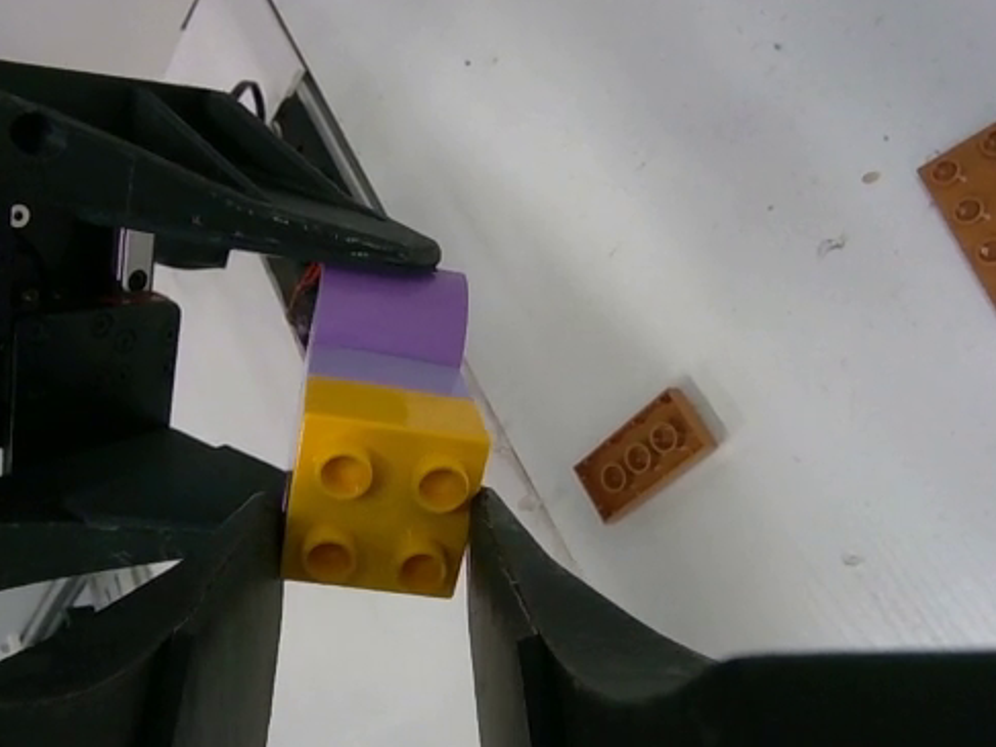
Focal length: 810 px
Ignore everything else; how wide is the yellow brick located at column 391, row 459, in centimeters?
About 2.9 centimeters across.
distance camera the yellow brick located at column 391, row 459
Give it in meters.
It's roughly 0.134 meters from the lens.
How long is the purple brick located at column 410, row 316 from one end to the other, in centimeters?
It's about 3.2 centimeters long.
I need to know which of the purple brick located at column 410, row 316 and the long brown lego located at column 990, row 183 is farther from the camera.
The long brown lego is further away.
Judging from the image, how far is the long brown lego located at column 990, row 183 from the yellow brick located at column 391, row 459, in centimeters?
My estimate is 24.9 centimeters.
